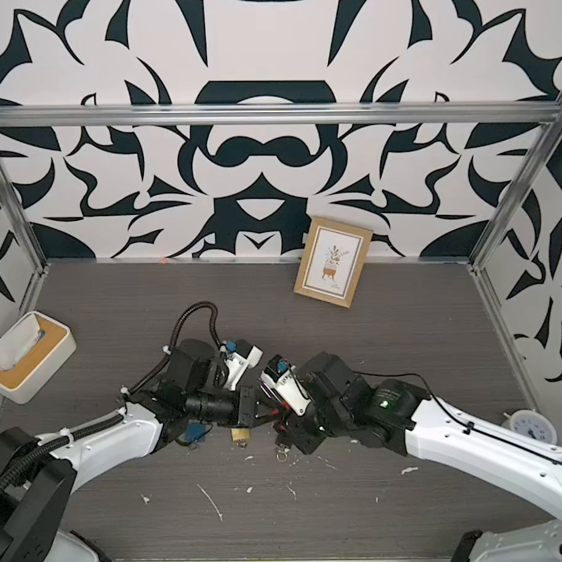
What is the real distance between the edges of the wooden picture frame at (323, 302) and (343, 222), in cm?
20.1
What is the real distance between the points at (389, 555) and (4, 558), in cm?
62.8
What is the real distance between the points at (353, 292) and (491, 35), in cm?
56.8
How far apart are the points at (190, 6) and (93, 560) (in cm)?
90.4
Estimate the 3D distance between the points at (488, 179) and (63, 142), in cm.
99.1
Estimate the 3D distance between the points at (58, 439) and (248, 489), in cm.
46.6
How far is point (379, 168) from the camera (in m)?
1.084
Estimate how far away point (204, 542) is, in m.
0.806
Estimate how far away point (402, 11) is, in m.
0.824
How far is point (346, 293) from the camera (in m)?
1.123
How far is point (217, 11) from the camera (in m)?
0.824
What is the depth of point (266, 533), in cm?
82.2
